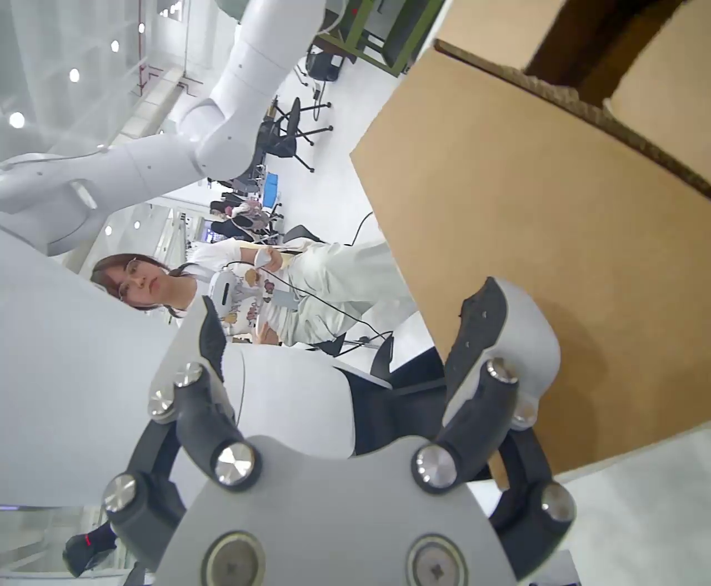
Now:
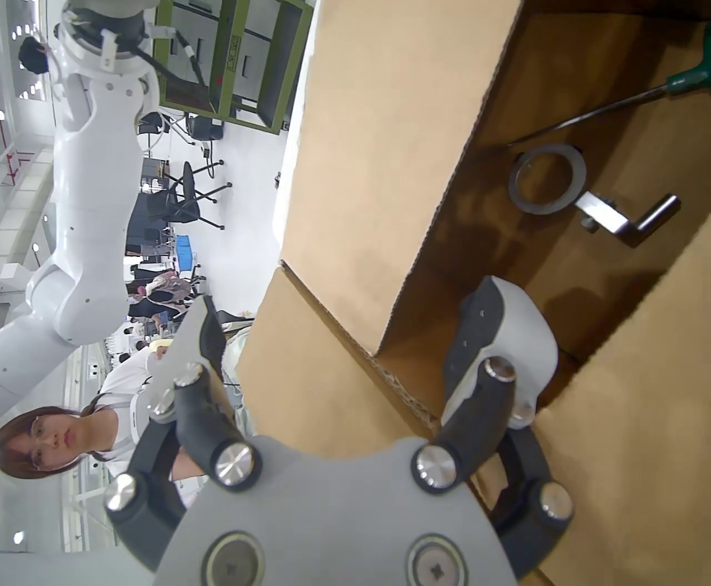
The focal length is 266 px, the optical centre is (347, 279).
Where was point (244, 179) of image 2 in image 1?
[346, 123]
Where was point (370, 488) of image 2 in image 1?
on the gripper
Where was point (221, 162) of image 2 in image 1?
[328, 104]
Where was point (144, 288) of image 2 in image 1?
[231, 210]
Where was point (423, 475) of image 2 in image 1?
on the gripper
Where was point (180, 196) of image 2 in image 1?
[283, 131]
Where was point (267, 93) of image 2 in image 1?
[396, 35]
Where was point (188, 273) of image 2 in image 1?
[269, 209]
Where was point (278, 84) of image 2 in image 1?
[410, 25]
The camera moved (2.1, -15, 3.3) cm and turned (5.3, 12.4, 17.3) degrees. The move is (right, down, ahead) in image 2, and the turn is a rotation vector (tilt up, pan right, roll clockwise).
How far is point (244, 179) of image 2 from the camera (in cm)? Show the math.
In image 1: (346, 123)
Lens distortion: small
Corrected for the turn = (346, 123) rotated by (-5.3, -12.4, -17.3) degrees = (247, 164)
Parallax in y = 164 - 179 = -15 px
Pixels from centre = 164 - 279 = -115 px
Depth = (focal length * move down - pixels from centre * move ahead) / parallax = (266 * (-15) - (-115) * 3.3) / (-15) = (-3990 - (-379.5)) / (-15) = -3610.5 / (-15) = 240.7 cm
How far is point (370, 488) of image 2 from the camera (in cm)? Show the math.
In image 1: it moves with the camera, so can't triangulate
Depth ≈ 5.3 cm
